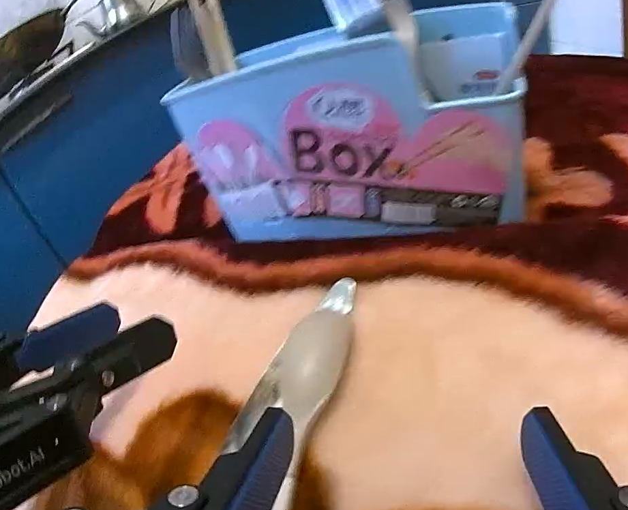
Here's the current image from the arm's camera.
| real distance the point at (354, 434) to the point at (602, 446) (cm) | 8.9 |
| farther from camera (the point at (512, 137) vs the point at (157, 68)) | point at (157, 68) |
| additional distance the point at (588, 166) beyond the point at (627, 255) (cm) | 6.5 |
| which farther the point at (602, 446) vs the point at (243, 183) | point at (243, 183) |
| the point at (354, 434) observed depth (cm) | 14.4 |
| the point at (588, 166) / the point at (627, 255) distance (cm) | 9.0 |
